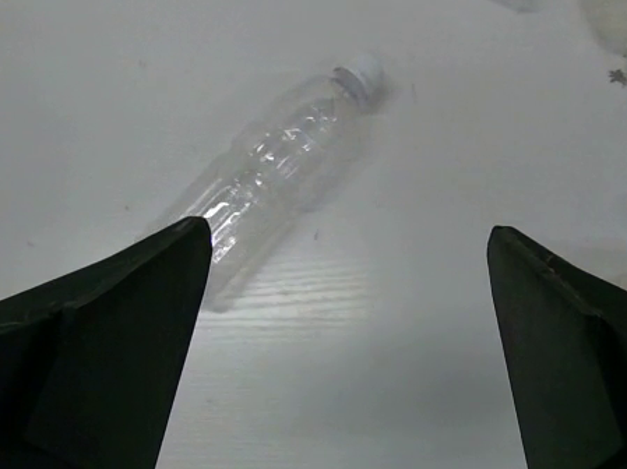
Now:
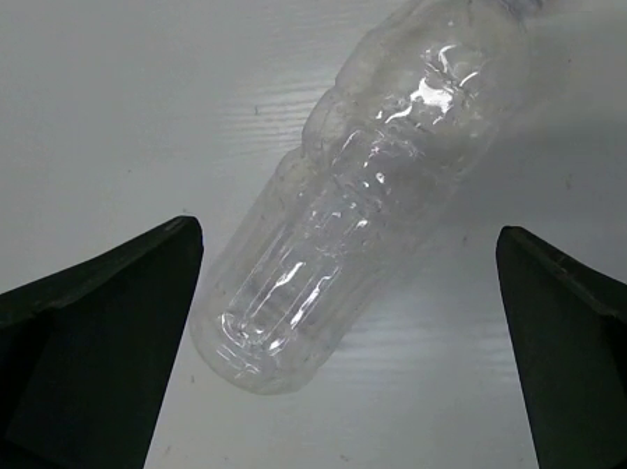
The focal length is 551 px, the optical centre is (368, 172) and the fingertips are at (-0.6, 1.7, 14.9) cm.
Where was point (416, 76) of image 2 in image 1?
[301, 122]
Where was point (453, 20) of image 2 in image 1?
[323, 97]
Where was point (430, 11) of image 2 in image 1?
[311, 91]
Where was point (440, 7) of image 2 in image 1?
[316, 90]
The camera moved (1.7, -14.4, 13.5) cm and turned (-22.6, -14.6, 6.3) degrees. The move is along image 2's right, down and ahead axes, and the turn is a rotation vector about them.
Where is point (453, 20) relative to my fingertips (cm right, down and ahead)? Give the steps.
Same point in image 1: (323, 97)
Lens distortion: small
Corrected for the turn = (323, 97) rotated by (22.6, 14.6, -6.3) degrees = (447, -155)
Parallax in y = -155 - 20 = -175 px
Pixels from centre = -155 - 172 = -327 px
Depth = (focal length * move down - pixels from centre * move ahead) / parallax = (551 * (-14.4) - (-327) * 13.5) / (-175) = (-7934.4 - (-4414.5)) / (-175) = -3519.9 / (-175) = 20.1 cm
Right of the camera = (x - centre x) * depth / focal length = (453 - 368) * 20.1 / 551 = 3.1 cm
Down from the camera = (y - centre y) * depth / focal length = (20 - 172) * 20.1 / 551 = -5.5 cm
Offset = (right, down, depth) - fingertips = (3.1, -5.5, 20.1) - (-0.6, 1.7, 14.9) = (3.7, -7.2, 5.2) cm
Would closing now pinch that exact spot? no
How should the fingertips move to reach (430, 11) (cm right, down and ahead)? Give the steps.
Same point in image 1: (311, 91)
Lens distortion: small
Corrected for the turn = (311, 91) rotated by (22.6, 14.6, -6.3) degrees = (433, -160)
Parallax in y = -160 - 11 = -171 px
Pixels from centre = -160 - 172 = -332 px
Depth = (focal length * move down - pixels from centre * move ahead) / parallax = (551 * (-14.4) - (-332) * 13.5) / (-171) = (-7934.4 - (-4482)) / (-171) = -3452.4 / (-171) = 20.2 cm
Right of the camera = (x - centre x) * depth / focal length = (430 - 368) * 20.2 / 551 = 2.3 cm
Down from the camera = (y - centre y) * depth / focal length = (11 - 172) * 20.2 / 551 = -5.9 cm
Offset = (right, down, depth) - fingertips = (2.3, -5.9, 20.2) - (-0.6, 1.7, 14.9) = (2.9, -7.6, 5.3) cm
Would closing now pinch that exact spot? no
